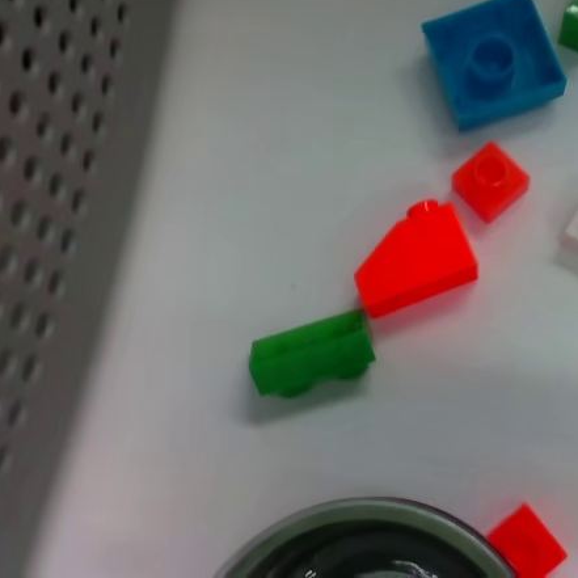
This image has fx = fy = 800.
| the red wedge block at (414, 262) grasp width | 0.9 inches. |
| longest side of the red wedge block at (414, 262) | 1.2 inches. |
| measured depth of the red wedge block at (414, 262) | 8.2 inches. |
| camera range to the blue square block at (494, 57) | 8.9 inches. |
